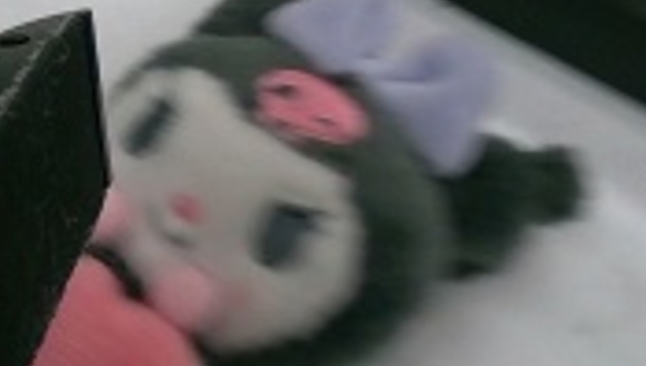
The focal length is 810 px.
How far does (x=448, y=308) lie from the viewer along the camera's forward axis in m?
0.174

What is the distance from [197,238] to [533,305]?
0.082 m

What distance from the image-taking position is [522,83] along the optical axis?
0.204 m

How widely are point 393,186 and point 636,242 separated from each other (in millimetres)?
78

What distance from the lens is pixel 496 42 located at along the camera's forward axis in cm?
21.0

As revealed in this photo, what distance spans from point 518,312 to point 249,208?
75 mm

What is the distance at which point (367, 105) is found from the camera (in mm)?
141

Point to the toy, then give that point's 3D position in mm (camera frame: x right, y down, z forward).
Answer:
(256, 197), at (-10, 2, 127)

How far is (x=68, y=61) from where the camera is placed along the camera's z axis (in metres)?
0.095

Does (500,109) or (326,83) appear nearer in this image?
(326,83)

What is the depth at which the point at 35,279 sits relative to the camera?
0.086m

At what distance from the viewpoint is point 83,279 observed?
12.3 cm

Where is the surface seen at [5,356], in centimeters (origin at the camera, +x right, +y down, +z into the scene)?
(-3.1, 1.7, 8.0)

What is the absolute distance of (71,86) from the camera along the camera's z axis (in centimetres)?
9.5

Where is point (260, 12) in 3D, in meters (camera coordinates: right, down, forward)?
(-0.013, -0.035, 0.164)

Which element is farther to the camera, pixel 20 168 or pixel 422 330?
pixel 422 330

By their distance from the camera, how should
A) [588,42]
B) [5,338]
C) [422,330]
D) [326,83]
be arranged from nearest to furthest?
1. [5,338]
2. [326,83]
3. [422,330]
4. [588,42]

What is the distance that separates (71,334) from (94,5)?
0.386 ft
